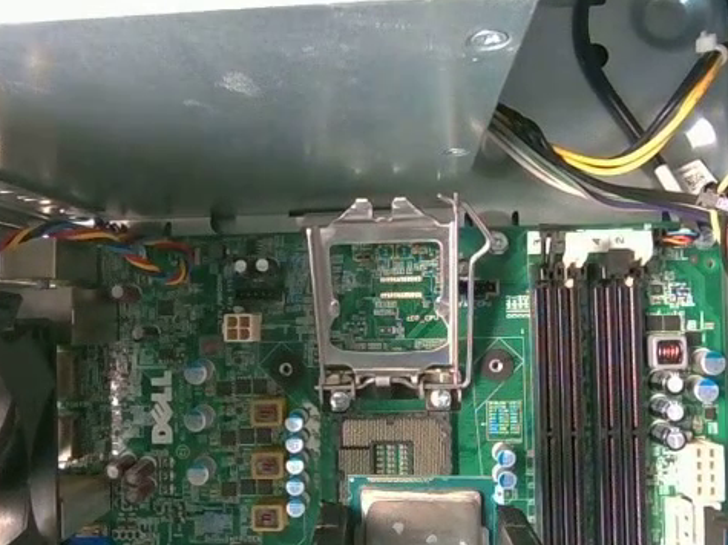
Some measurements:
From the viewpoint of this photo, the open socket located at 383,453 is 8.3 inches away.
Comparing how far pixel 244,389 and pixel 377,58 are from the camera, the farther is pixel 244,389.
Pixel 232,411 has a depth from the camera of 8.6 inches.
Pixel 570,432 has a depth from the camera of 8.0 inches.
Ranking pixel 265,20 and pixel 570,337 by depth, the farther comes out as pixel 570,337.
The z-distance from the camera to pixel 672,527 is 7.9 inches.
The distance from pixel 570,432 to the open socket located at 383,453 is 2.6 inches.
